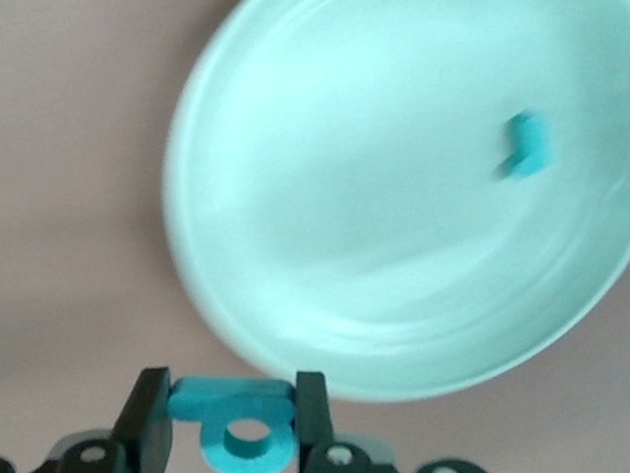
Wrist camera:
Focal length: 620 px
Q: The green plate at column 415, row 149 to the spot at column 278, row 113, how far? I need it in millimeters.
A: 60 mm
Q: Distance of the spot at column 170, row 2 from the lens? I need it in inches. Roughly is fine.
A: 9 in
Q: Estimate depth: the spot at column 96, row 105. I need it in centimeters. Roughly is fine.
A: 23 cm
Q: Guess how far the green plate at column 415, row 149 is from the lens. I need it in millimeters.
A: 257 mm
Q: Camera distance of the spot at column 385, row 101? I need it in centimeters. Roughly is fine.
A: 24 cm
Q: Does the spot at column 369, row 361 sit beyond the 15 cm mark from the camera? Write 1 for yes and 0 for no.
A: 1
